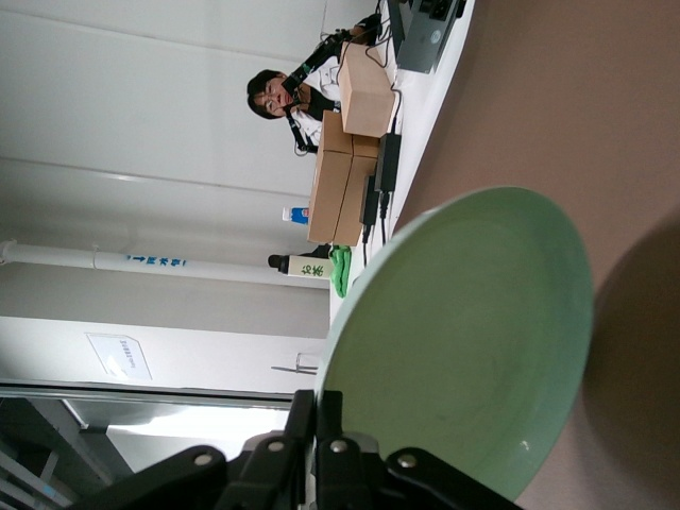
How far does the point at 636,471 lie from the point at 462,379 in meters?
0.100

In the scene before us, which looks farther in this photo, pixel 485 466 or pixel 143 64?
pixel 143 64

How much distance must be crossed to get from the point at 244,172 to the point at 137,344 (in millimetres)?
1393

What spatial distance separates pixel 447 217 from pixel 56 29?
2.754 m

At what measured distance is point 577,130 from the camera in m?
0.272

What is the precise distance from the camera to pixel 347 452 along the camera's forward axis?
0.376ft

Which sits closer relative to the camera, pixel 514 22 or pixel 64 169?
pixel 514 22

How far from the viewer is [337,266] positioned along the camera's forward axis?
4.061 feet

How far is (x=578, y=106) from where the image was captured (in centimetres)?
27.3

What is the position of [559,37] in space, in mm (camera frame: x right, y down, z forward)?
(160, -164, 302)

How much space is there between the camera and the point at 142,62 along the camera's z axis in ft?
7.300

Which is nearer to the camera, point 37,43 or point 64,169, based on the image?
point 37,43

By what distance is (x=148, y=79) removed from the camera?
7.474 ft

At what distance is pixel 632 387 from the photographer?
0.211m

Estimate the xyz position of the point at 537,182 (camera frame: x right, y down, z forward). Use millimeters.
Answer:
(147, -59, 312)

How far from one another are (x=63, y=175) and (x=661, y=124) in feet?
10.264

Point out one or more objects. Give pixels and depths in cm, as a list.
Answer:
- green plate (468, 340): 19.6 cm

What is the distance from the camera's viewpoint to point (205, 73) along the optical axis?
7.451 feet
